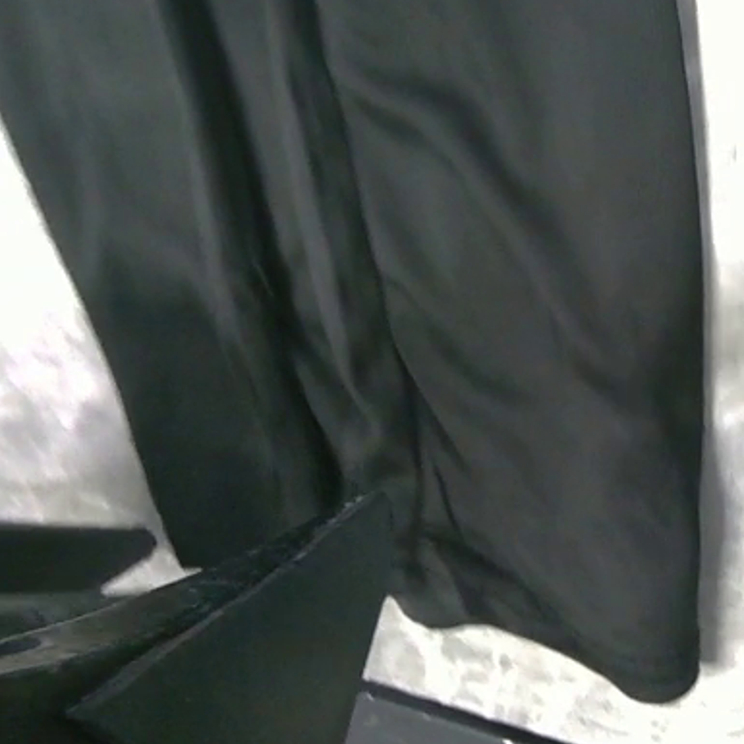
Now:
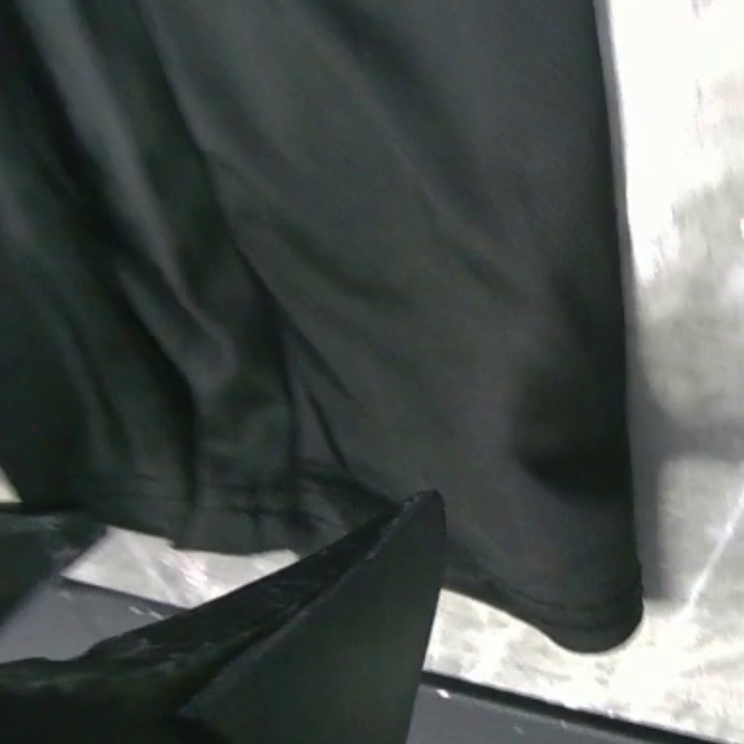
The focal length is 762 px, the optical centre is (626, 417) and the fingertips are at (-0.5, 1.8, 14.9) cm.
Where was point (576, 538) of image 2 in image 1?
[650, 600]
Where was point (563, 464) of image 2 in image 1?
[644, 537]
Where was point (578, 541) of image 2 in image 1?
[650, 603]
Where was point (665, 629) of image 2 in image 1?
[716, 690]
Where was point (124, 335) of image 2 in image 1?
[292, 411]
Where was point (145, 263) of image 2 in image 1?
[316, 355]
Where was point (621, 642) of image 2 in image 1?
[679, 696]
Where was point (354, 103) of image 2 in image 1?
[507, 247]
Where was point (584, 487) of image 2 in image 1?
[660, 557]
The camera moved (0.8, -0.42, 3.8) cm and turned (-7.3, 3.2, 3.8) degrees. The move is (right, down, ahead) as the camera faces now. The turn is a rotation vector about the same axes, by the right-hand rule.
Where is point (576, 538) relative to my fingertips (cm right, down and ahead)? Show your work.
Match in image 1: (650, 600)
Lens distortion: small
Corrected for the turn = (650, 600) rotated by (7.3, -3.2, -3.8) degrees = (616, 499)
Parallax in x = 616 - 576 = 40 px
Pixels from centre = 616 - 626 = -10 px
Depth = (focal length * move right - pixels from centre * move ahead) / parallax = (762 * 0.8 - (-10) * 3.8) / 40 = (609.6 - (-38)) / 40 = 647.6 / 40 = 16.2 cm
Right of the camera = (x - centre x) * depth / focal length = (576 - 626) * 16.2 / 762 = -1.1 cm
Down from the camera = (y - centre y) * depth / focal length = (538 - 417) * 16.2 / 762 = 2.6 cm
From the fingertips = (right, down, depth) - fingertips = (-1.1, 2.6, 16.2) - (-0.5, 1.8, 14.9) = (-0.6, 0.8, 1.3) cm
Between the fingers? maybe
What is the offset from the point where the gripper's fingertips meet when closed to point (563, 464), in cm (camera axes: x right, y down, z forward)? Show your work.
Match in image 1: (644, 537)
Lens distortion: small
Corrected for the turn = (644, 537) rotated by (7.3, -3.2, -3.8) degrees = (606, 439)
Parallax in x = 606 - 563 = 43 px
Pixels from centre = 606 - 626 = -20 px
Depth = (focal length * move right - pixels from centre * move ahead) / parallax = (762 * 0.8 - (-20) * 3.8) / 43 = (609.6 - (-76)) / 43 = 685.6 / 43 = 15.9 cm
Right of the camera = (x - centre x) * depth / focal length = (563 - 626) * 15.9 / 762 = -1.3 cm
Down from the camera = (y - centre y) * depth / focal length = (464 - 417) * 15.9 / 762 = 1.0 cm
From the fingertips = (right, down, depth) - fingertips = (-1.3, 1.0, 15.9) - (-0.5, 1.8, 14.9) = (-0.8, -0.8, 1.0) cm
Between the fingers? maybe
